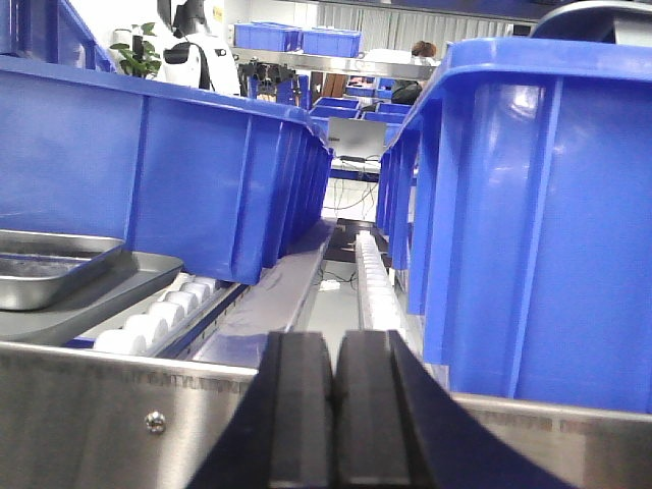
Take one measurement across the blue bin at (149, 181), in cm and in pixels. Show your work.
Actual span ≈ 15.7 cm
Endpoints: (137, 249), (167, 85)
Span in pixels = √((167 − 137)² + (249 − 85)²) = 167 px
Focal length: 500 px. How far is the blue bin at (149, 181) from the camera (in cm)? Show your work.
Distance from the camera = focal length × actual span ÷ span in pixels = 500 × 15.7 ÷ 167 = 47.0 cm
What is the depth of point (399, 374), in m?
0.093
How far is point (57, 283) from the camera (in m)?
0.327
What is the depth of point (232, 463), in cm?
7.0
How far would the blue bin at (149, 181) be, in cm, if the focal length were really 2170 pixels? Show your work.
Distance from the camera = focal length × actual span ÷ span in pixels = 2170 × 15.7 ÷ 167 = 204.0 cm
